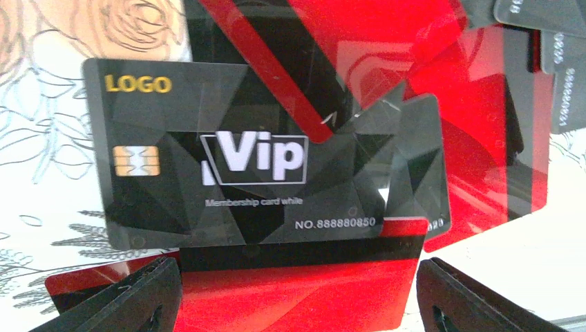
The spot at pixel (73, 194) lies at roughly 8.3 cm from the camera.
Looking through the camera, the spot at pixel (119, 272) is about 9.3 cm away.
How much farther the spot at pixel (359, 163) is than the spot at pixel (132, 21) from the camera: 2.2 cm.
